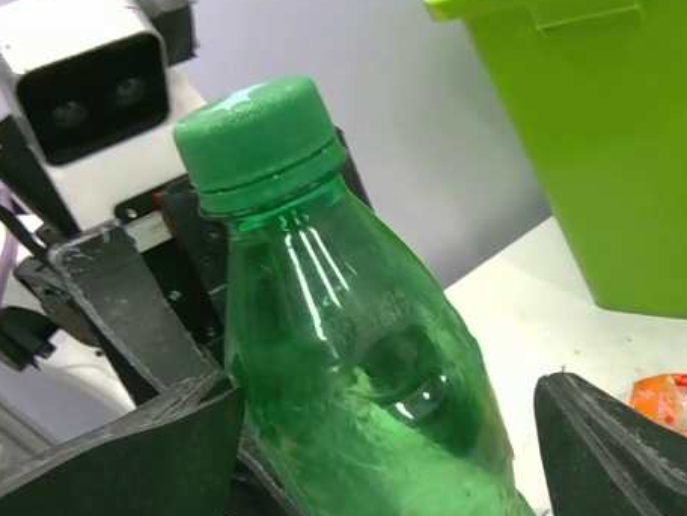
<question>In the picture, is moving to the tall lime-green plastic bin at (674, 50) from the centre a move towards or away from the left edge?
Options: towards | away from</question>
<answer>away from</answer>
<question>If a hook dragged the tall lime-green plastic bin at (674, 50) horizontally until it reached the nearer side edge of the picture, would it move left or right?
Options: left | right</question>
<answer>right</answer>
